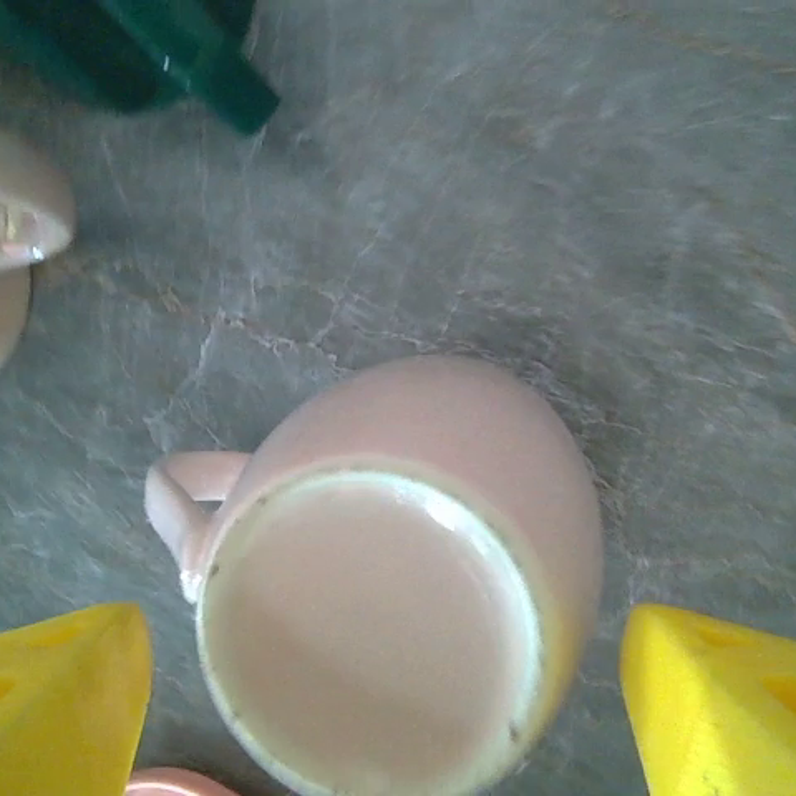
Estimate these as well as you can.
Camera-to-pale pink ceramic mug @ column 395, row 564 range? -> 9.1 cm
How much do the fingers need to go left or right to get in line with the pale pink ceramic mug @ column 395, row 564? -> 0.1 cm right
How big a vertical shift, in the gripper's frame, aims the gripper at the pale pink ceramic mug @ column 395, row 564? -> 1.1 cm up
